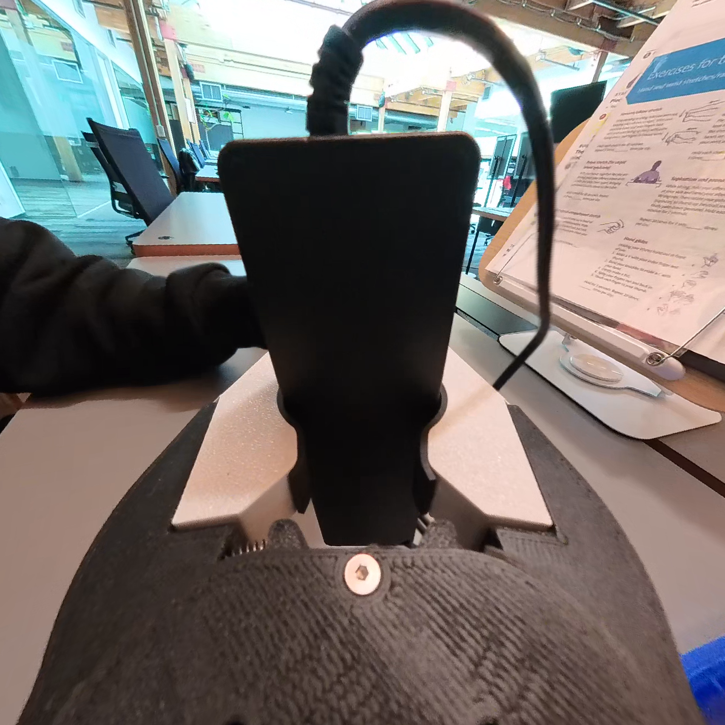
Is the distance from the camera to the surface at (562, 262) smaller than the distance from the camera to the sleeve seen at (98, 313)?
Nope
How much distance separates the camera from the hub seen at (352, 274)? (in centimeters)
6.7 cm
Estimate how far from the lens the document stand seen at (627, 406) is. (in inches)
14.1 in
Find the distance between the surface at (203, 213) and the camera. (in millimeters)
1132 mm
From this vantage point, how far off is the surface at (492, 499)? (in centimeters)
6.5 cm
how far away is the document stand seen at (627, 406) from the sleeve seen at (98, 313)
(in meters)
0.579 m
